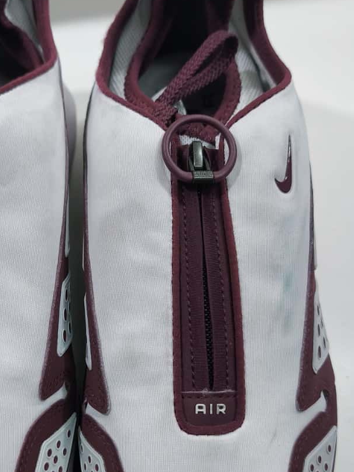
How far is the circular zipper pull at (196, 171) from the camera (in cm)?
25.8
